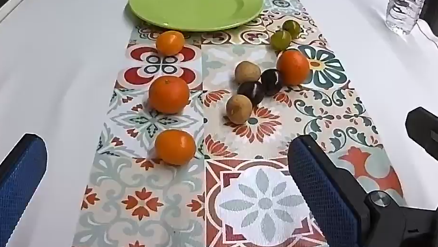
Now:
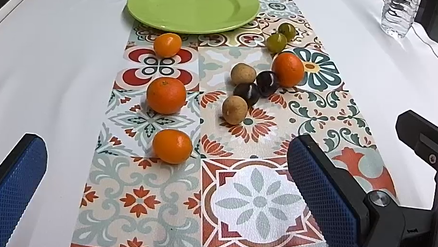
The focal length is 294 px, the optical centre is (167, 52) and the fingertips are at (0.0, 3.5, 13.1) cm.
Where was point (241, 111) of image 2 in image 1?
[245, 110]
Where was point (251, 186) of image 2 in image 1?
[255, 188]
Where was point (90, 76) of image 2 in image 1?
[91, 75]
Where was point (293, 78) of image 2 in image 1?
[298, 76]
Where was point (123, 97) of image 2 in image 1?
[125, 96]
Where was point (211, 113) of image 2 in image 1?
[215, 112]
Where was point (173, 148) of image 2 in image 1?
[175, 148]
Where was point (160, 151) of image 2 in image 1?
[162, 152]
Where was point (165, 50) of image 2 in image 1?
[168, 48]
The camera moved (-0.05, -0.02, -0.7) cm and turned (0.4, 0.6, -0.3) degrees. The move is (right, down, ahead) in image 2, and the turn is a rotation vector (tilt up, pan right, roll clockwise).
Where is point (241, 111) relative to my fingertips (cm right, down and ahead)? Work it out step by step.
Match in image 1: (245, 110)
Lens distortion: small
Without the rotation = (245, 110) rotated by (-0.4, -0.6, 0.3) degrees = (242, 112)
Disparity in x = 242 - 241 = 1 px, too small to triangulate
Depth by eye ~ 27.6 cm
Right of the camera ~ 7.2 cm
Down from the camera ~ 5.7 cm
From the fingertips = (right, down, depth) - fingertips = (7.2, 5.7, 27.6) - (0.0, 3.5, 13.1) = (7.2, 2.2, 14.5) cm
Would closing now pinch that exact spot? no
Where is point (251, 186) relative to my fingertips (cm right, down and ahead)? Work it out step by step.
Match in image 1: (255, 188)
Lens distortion: too large to triangulate
Depth by eye ~ 22.7 cm
Right of the camera ~ 7.2 cm
Down from the camera ~ 11.5 cm
From the fingertips = (right, down, depth) - fingertips = (7.2, 11.5, 22.7) - (0.0, 3.5, 13.1) = (7.2, 8.0, 9.6) cm
Would closing now pinch that exact spot? no
